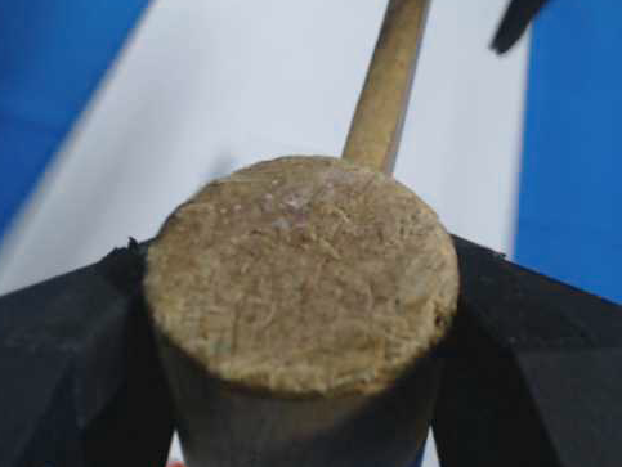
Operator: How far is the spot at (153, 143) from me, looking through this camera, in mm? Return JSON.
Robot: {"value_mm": 437}
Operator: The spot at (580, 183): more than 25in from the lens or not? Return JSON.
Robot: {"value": false}
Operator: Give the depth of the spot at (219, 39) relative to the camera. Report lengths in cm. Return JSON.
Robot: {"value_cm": 49.5}
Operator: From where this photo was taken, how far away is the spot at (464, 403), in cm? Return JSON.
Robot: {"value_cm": 11.8}
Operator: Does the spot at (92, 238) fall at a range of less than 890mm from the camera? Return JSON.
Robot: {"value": true}
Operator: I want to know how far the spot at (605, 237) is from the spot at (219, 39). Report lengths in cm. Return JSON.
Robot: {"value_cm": 25.0}
